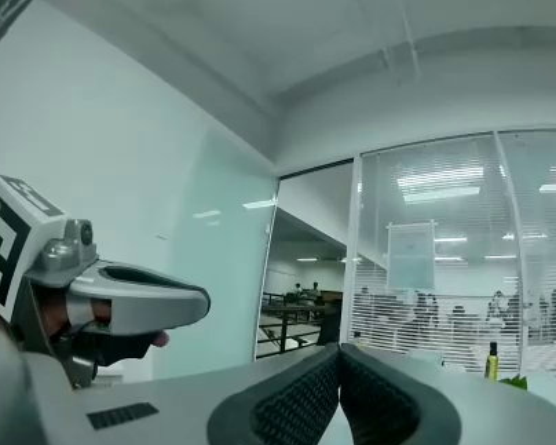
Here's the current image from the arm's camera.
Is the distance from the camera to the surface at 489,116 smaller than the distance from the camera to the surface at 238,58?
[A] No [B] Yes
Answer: B
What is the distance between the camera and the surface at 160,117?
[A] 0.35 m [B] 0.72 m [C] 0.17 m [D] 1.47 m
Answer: D
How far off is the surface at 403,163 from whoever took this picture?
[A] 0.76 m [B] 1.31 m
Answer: B
